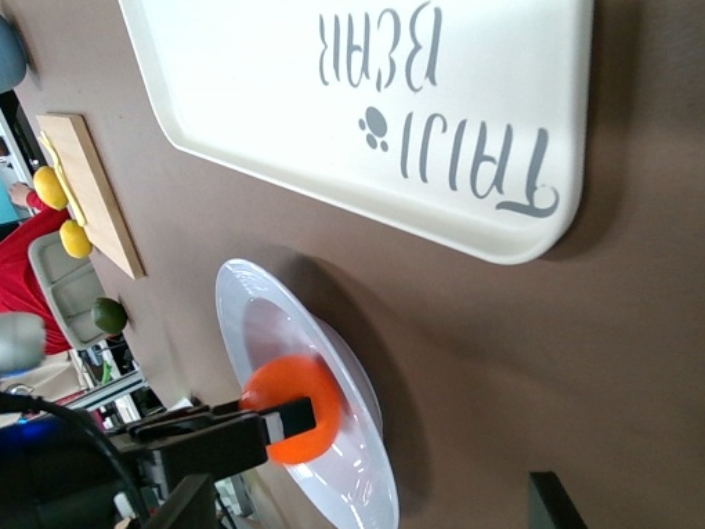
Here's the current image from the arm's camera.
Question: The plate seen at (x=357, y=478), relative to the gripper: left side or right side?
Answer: left

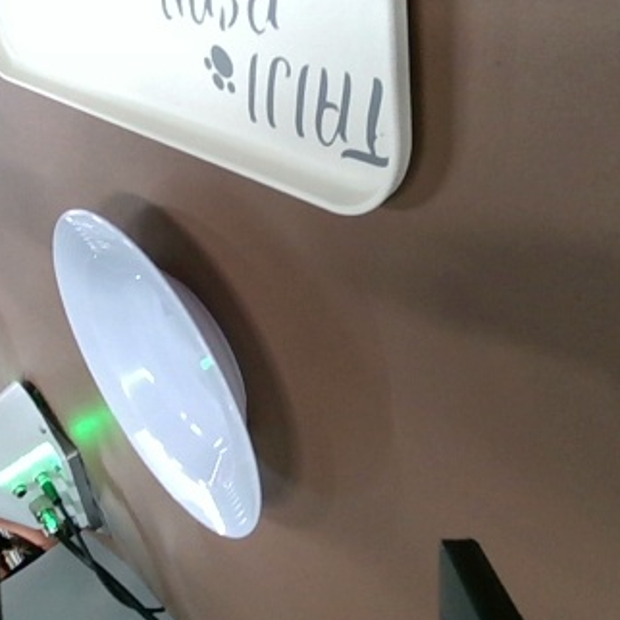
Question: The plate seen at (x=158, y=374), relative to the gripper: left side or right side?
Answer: left

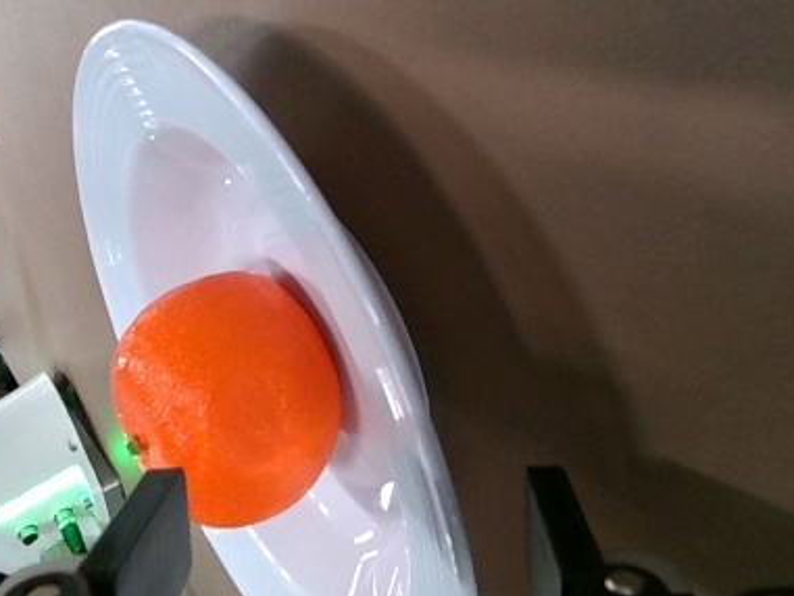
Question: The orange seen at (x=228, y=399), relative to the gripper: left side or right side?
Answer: left

